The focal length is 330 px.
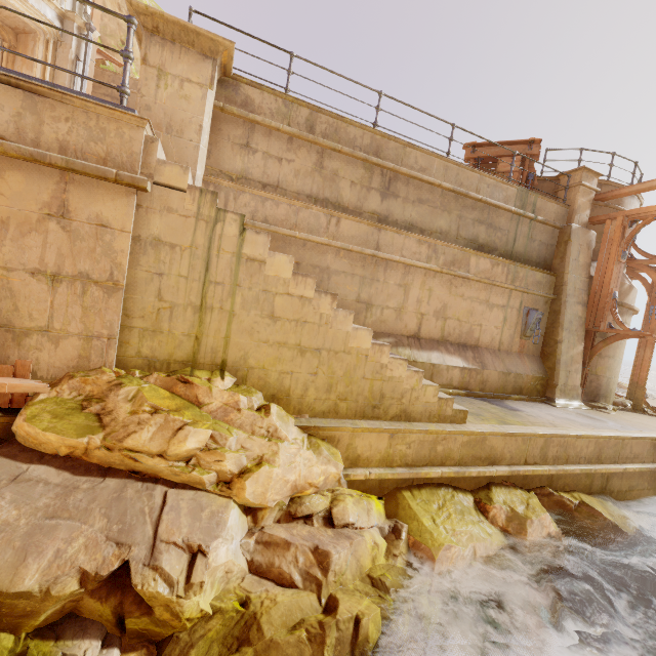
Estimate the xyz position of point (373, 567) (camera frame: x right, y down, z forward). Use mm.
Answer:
(555, 2913, 3992)

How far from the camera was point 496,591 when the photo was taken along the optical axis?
4.80 metres

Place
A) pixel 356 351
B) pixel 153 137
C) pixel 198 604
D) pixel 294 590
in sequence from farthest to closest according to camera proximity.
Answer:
1. pixel 356 351
2. pixel 153 137
3. pixel 294 590
4. pixel 198 604

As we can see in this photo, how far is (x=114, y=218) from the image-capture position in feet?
12.0

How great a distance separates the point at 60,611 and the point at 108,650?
19.4 inches

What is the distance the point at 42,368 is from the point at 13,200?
1.77 metres

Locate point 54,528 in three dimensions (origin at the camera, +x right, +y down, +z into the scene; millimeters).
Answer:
(-2357, 1729, 2830)

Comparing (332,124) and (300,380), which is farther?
(332,124)

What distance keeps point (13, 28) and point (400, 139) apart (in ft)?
47.6

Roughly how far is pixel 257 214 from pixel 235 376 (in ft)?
12.6

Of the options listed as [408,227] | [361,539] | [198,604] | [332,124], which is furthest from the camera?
[408,227]

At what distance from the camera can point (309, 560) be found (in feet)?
11.7

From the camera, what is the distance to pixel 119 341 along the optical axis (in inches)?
152

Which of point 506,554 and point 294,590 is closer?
point 294,590

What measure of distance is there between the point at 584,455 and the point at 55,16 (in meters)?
19.7

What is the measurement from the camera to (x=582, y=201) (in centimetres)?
981

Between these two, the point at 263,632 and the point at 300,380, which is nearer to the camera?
the point at 263,632

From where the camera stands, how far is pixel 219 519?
135 inches

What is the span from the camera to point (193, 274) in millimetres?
4051

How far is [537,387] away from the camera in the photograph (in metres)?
9.46

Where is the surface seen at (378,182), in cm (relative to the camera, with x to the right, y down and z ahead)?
(120, -344, 778)

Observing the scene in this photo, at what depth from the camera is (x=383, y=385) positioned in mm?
5141

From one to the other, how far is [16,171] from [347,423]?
4.82 meters
